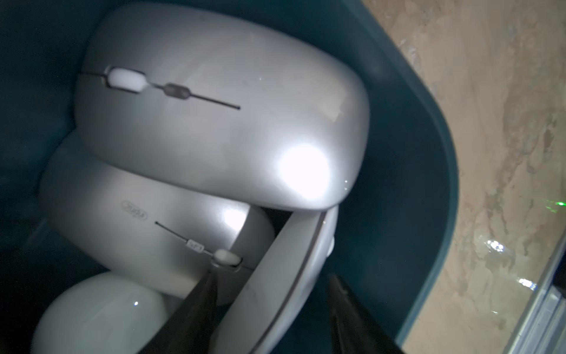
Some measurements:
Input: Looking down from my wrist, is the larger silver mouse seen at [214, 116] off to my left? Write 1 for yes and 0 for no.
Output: 1
